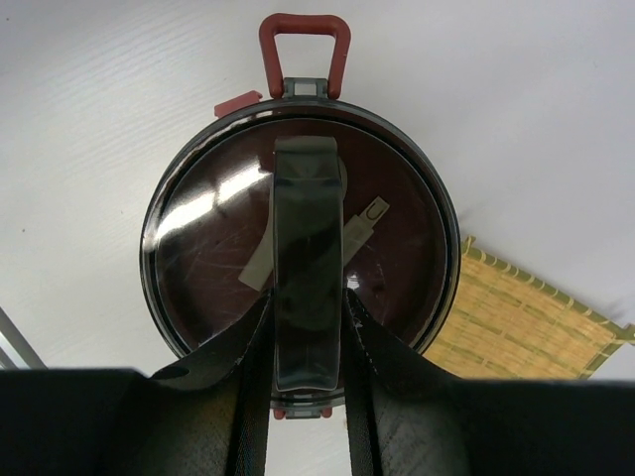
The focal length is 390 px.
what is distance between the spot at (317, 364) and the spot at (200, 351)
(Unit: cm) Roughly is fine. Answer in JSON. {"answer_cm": 6}
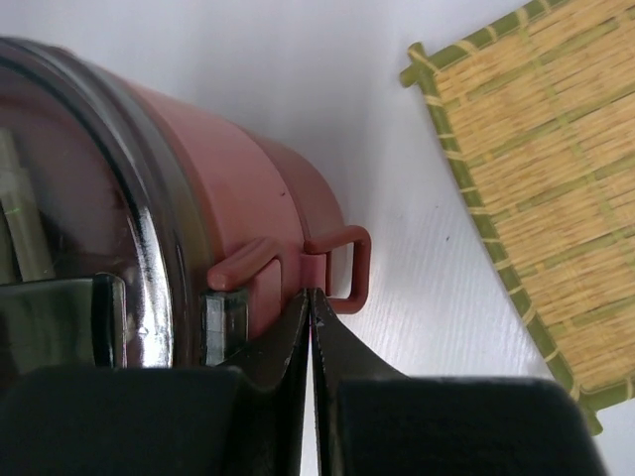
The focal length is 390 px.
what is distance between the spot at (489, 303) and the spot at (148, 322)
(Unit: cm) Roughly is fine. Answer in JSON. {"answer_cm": 20}
